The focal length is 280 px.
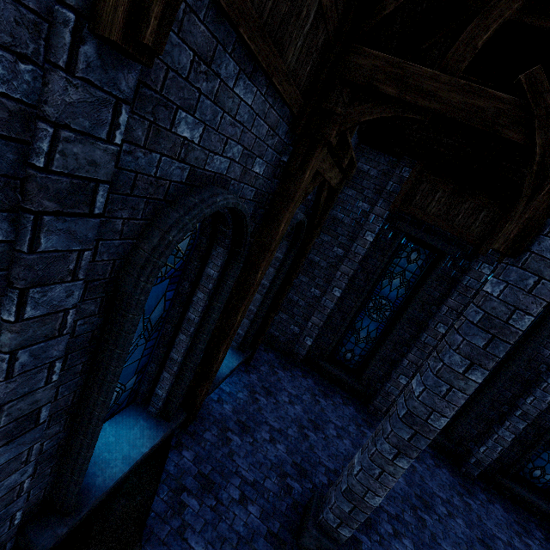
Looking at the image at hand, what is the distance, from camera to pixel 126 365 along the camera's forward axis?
3988 mm

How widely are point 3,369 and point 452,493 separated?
994cm

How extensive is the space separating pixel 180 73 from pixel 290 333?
837 cm

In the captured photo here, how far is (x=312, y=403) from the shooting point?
8.02m

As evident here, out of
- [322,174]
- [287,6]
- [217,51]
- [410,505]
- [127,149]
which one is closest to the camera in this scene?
[127,149]

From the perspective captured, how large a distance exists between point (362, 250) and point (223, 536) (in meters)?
7.07

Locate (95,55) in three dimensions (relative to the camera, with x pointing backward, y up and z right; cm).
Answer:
(-136, 109, -89)

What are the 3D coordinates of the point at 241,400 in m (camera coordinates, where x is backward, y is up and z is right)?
(-6.92, -3.15, -0.85)

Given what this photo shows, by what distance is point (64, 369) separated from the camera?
7.81 ft

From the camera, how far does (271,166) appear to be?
151 inches

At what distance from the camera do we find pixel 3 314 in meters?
1.67

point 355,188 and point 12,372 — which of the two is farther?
point 355,188

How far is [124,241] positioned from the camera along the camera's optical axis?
222 cm

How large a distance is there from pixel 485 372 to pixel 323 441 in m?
4.81

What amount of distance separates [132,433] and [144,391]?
0.63 m

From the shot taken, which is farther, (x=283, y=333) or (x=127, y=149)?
(x=283, y=333)

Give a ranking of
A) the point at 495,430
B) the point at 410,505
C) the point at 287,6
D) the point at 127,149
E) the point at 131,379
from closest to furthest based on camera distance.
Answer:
1. the point at 127,149
2. the point at 287,6
3. the point at 131,379
4. the point at 410,505
5. the point at 495,430

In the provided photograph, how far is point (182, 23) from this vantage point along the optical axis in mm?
1729

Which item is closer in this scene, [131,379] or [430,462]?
[131,379]

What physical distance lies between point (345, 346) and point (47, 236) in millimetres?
8960

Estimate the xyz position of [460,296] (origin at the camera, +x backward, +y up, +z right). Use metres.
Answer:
(-7.52, -0.58, 5.06)

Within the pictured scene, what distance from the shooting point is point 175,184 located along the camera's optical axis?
7.86 ft

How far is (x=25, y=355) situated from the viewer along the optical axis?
1.89 meters
